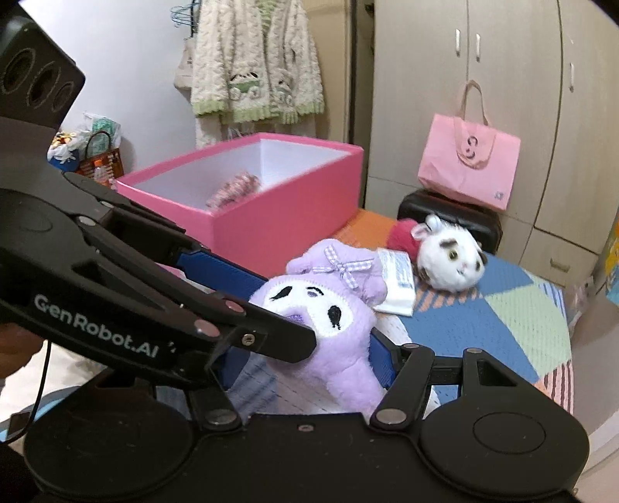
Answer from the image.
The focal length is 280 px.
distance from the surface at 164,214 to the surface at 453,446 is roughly 26.8 cm
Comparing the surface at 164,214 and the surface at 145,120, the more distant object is the surface at 145,120.
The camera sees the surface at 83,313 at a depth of 4.9 cm.
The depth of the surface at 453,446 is 4.2 cm.
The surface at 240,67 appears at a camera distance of 81.3 cm.
